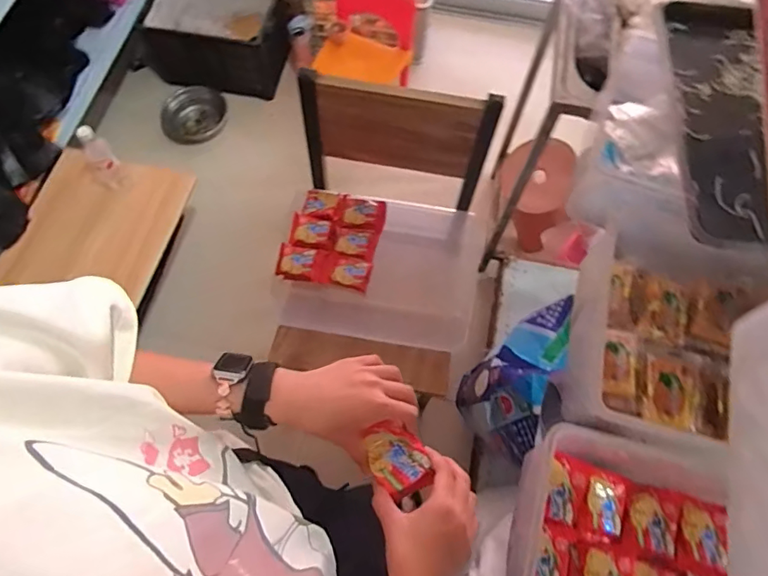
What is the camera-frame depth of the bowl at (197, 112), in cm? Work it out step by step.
Edges: (159, 115), (226, 115)
True size across the view ≈ 23.1 cm
Size in pixels = 226 − 159 = 67 px
Focal length ≈ 500 px
Depth = focal length × true size ÷ size in pixels = 500 × 23.1 ÷ 67 = 172.4 cm
